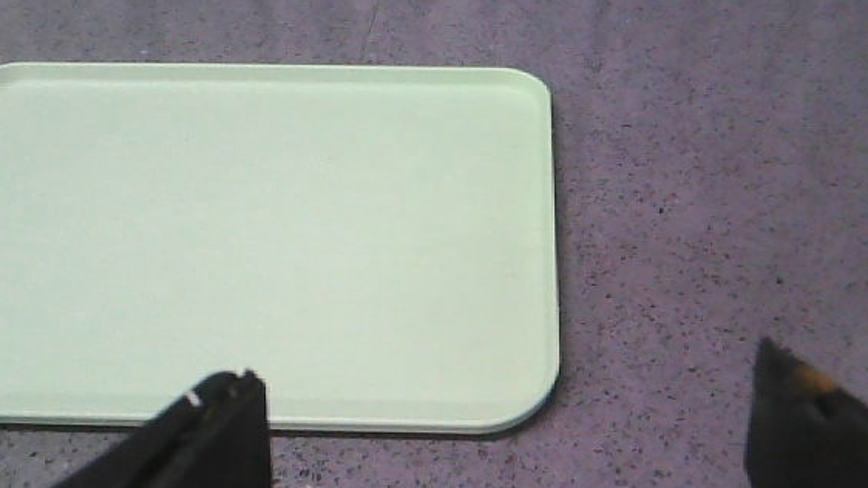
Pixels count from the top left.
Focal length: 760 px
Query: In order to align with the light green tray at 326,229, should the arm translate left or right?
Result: left
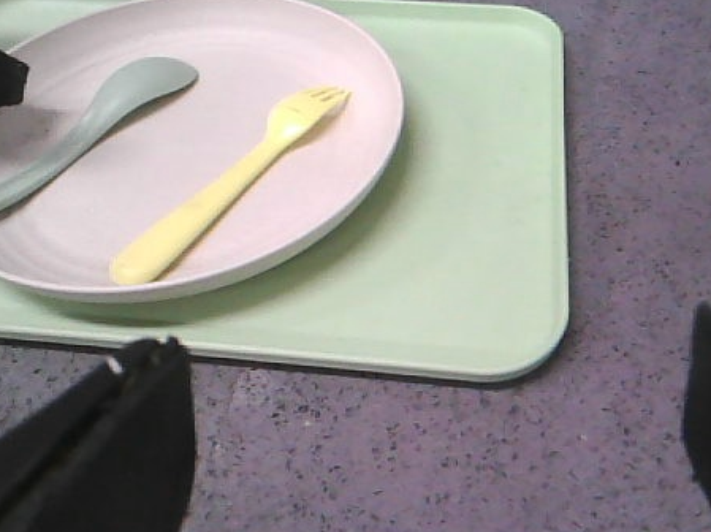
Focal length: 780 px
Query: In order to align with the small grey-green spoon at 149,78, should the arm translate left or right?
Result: left
